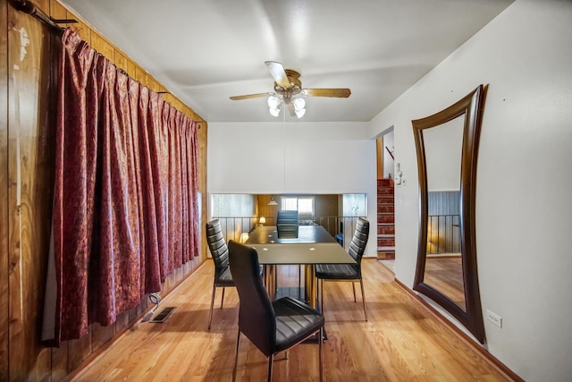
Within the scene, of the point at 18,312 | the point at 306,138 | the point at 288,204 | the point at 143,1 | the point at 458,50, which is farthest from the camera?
the point at 288,204

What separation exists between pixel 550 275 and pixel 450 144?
48.8 inches

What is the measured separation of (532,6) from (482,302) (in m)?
2.04

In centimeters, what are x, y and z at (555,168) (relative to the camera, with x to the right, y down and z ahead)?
(153, -13, 135)

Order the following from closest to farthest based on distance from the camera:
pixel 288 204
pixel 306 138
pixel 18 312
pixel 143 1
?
pixel 18 312, pixel 143 1, pixel 306 138, pixel 288 204

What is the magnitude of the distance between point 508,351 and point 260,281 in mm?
1823

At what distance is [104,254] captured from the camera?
1.67m

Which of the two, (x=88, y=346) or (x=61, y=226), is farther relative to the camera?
(x=88, y=346)

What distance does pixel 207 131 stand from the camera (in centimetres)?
439

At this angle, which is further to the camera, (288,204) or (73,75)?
(288,204)

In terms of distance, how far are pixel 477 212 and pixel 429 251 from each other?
78 cm

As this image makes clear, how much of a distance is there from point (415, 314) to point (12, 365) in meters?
3.05

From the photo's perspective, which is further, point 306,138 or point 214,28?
point 306,138

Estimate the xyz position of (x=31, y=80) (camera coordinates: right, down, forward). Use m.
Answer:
(-1.42, -0.62, 1.33)

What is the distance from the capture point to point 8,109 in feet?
4.00

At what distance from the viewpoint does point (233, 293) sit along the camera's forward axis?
2967 millimetres

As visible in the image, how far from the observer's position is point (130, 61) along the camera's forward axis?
7.30ft

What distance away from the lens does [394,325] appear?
2.29 metres

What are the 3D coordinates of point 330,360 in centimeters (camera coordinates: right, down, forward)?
(34, 129, 181)

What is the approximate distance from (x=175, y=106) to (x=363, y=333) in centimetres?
336

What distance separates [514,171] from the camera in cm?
159

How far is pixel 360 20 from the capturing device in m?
1.69

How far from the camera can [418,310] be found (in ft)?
8.36
